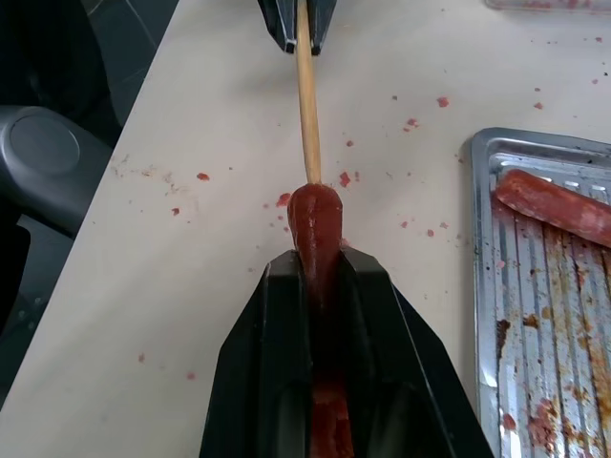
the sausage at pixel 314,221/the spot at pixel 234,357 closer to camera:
The spot at pixel 234,357.
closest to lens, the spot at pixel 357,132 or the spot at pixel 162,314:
The spot at pixel 162,314.
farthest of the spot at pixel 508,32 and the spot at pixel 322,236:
The spot at pixel 508,32.
